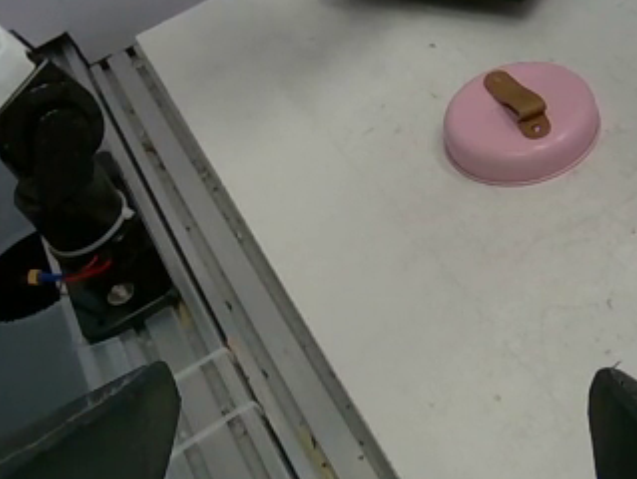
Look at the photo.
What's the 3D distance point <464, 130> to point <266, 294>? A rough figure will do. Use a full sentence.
Measured point to point, point <464, 130> and point <266, 294> are 18 centimetres apart.
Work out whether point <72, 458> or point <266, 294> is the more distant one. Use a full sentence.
Ranking point <72, 458> and point <266, 294> by depth, the farther comes out as point <266, 294>.
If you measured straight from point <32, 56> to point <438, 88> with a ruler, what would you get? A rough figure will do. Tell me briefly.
Straight-line distance, point <32, 56> to point <438, 88>: 29 centimetres.
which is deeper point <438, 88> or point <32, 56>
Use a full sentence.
In terms of distance to the camera, between point <438, 88> and point <32, 56> the larger belongs to point <438, 88>.
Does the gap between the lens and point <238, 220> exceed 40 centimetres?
yes
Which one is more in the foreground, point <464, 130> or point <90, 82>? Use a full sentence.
Out of point <464, 130> and point <90, 82>, closest to the camera is point <464, 130>.
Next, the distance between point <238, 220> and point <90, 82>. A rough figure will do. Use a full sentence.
The direct distance between point <238, 220> and point <90, 82> works out to 30 centimetres.
